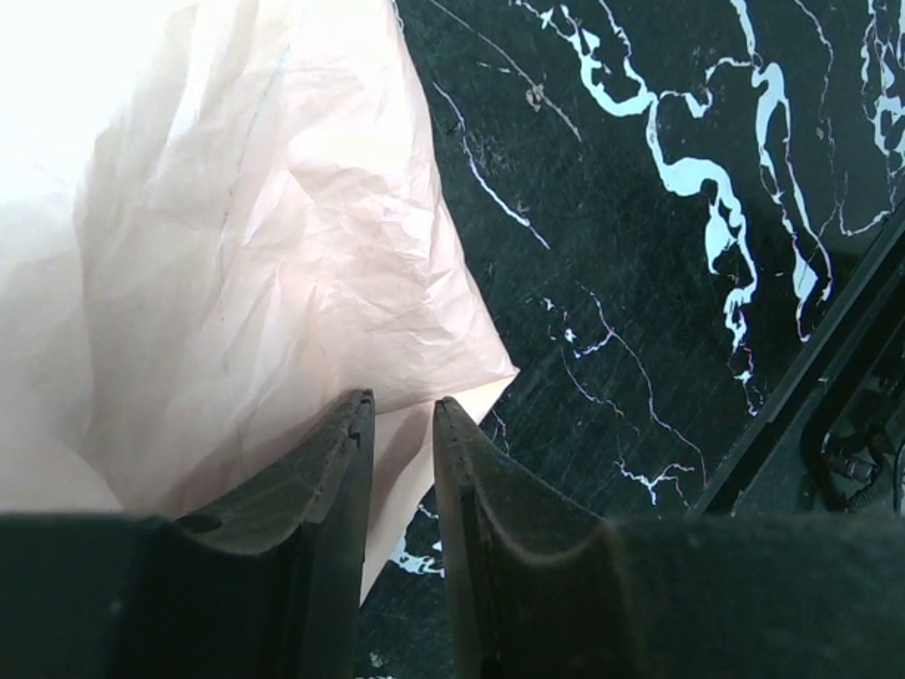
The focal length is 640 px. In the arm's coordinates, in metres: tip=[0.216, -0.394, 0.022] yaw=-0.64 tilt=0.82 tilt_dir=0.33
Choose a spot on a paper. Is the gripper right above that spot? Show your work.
Paper: pixel (127, 244)
Where the gripper would land: (399, 406)
Gap right in the picture ≈ -0.056 m
Gap up in the picture ≈ 0.040 m
Picture right, in the arm's axes = (cos(yaw), sin(yaw)) = (cos(-0.64), sin(-0.64)) = (0.802, -0.597)
Picture up, in the arm's axes = (-sin(yaw), cos(yaw)) = (0.597, 0.802)
Move = gap right × picture right + gap up × picture up = -0.056 × (0.802, -0.597) + 0.040 × (0.597, 0.802) = (-0.021, 0.066) m
New position = tip + move = (0.216, -0.394) + (-0.021, 0.066) = (0.195, -0.328) m
Distance to move = √((-0.021)² + 0.066²) = 0.069 m
Lined up (within 0.02 m)? 0.069 ≥ 0.02, so no
